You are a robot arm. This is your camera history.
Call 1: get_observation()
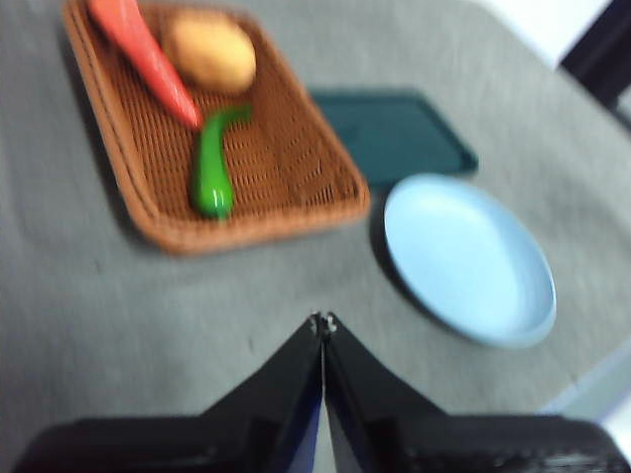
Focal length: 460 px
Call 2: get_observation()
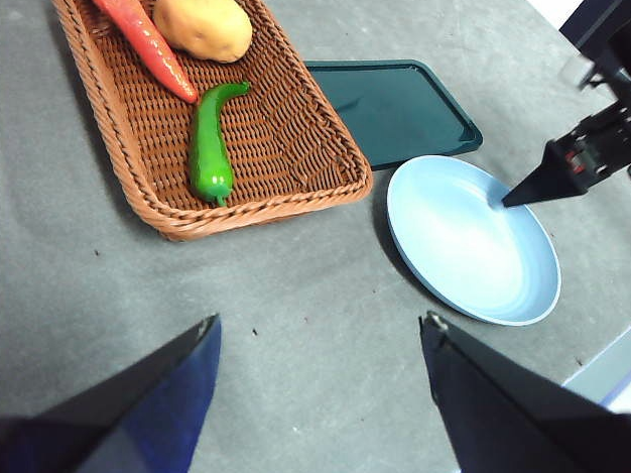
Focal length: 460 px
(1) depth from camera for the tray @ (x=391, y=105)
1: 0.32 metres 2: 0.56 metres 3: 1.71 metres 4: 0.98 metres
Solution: 2: 0.56 metres
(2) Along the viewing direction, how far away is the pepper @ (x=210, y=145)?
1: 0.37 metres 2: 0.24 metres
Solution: 1: 0.37 metres
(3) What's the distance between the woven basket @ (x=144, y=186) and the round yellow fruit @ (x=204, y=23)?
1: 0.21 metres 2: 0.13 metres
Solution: 1: 0.21 metres
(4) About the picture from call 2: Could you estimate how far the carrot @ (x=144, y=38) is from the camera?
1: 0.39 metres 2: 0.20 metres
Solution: 1: 0.39 metres
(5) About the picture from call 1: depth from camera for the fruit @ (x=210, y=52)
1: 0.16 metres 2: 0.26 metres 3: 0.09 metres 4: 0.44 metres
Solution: 4: 0.44 metres
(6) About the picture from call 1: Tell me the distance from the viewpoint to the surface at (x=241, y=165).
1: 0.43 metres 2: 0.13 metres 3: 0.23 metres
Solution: 1: 0.43 metres
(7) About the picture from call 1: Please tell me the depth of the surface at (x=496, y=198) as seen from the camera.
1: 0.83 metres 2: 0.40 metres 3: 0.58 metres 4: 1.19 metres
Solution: 3: 0.58 metres
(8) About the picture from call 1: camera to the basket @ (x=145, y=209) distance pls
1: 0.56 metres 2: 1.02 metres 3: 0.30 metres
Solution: 3: 0.30 metres
